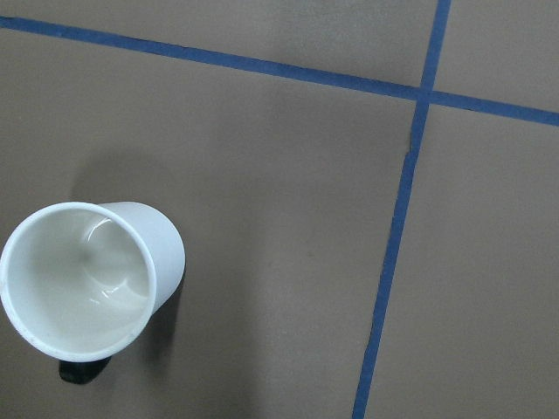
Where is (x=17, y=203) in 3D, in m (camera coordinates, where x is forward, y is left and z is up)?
(0.325, 0.213, 0.004)

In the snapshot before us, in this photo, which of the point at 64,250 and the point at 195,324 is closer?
the point at 64,250

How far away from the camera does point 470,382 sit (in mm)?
328

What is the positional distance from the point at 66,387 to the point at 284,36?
13.24 inches

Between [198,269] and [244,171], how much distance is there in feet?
0.287

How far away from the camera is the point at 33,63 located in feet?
1.037

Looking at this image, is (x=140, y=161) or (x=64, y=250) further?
(x=140, y=161)

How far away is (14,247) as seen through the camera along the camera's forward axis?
0.240m

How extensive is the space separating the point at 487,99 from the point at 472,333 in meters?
0.185

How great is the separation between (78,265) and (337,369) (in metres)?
0.223

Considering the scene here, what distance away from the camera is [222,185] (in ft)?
1.054

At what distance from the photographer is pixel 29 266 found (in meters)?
0.258

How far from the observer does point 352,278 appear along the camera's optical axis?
1.063 feet

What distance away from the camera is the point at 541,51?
0.307 m

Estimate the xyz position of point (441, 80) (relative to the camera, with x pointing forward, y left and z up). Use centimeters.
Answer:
(31.1, -12.4, 9.8)

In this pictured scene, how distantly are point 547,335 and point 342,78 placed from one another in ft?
0.861

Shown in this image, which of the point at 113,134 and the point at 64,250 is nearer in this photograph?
the point at 64,250

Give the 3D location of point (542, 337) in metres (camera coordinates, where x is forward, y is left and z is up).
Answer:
(0.324, -0.211, -0.104)

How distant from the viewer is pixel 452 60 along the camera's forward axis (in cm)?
30.9

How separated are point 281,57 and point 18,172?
9.01 inches

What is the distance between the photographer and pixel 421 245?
321mm
